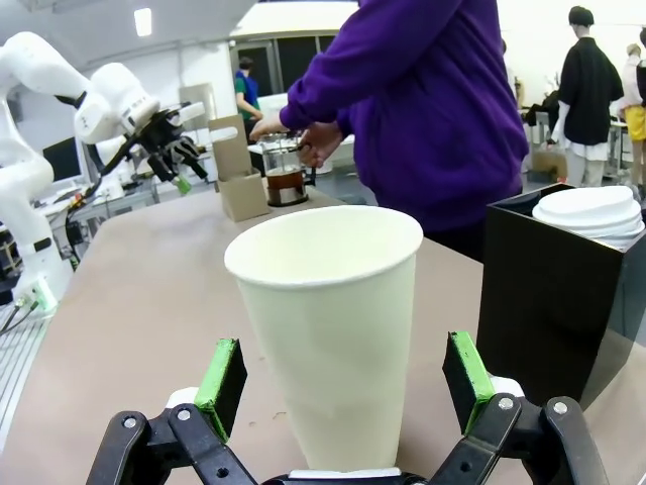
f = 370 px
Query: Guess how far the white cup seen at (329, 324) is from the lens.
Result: Around 134 mm
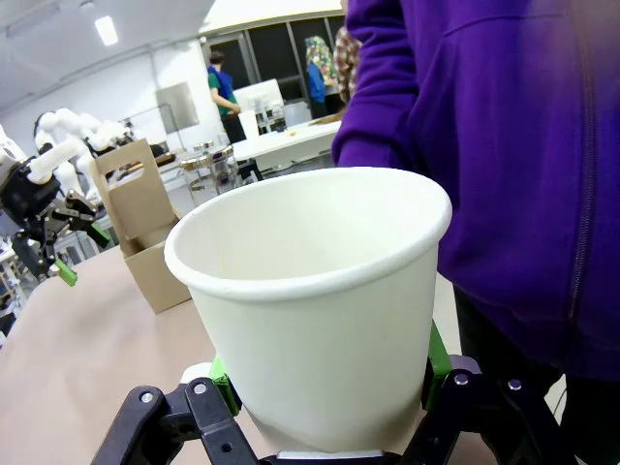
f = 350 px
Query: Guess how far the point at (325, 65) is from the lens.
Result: Around 3996 mm
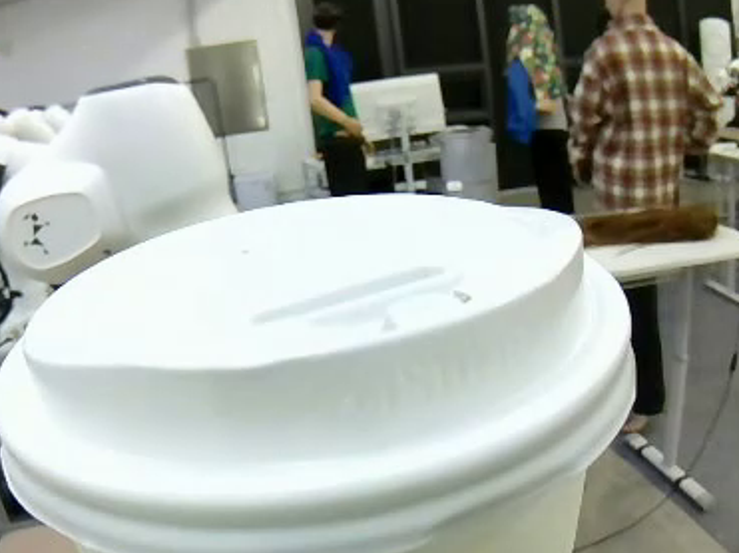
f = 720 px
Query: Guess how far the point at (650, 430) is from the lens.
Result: Around 2588 mm
